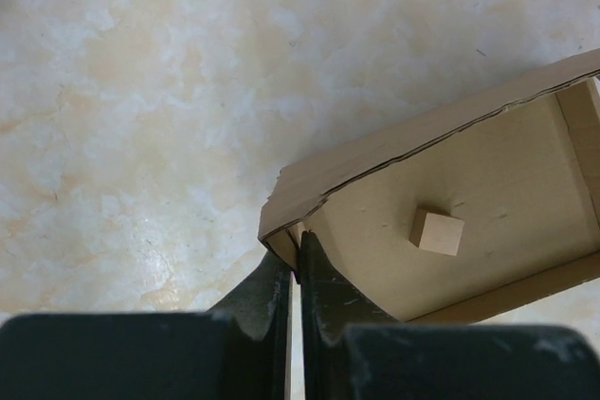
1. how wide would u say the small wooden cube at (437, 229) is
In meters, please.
0.030
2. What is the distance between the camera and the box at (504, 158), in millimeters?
273
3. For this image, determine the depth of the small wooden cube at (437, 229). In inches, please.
10.4
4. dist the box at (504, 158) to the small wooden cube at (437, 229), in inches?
2.7
